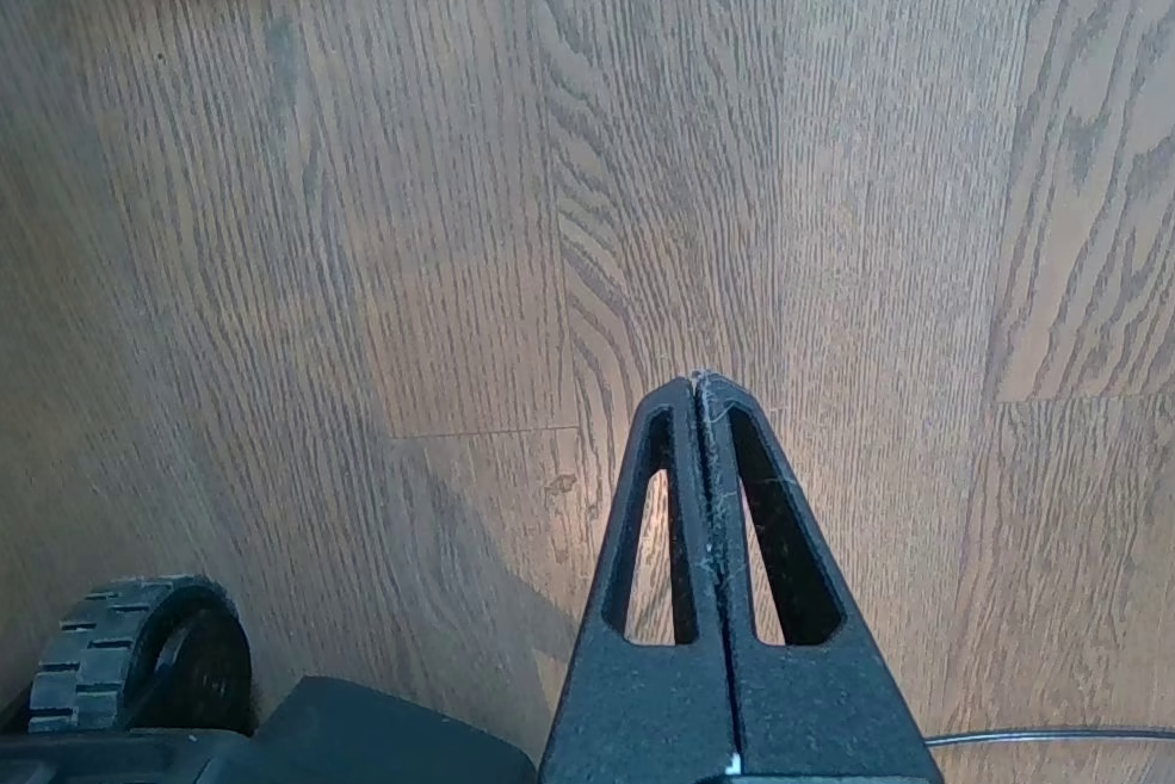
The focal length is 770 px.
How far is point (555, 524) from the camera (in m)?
0.507
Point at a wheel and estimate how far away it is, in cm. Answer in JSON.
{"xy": [146, 654], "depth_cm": 44.1}
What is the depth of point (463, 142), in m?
0.413
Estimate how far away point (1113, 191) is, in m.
0.416
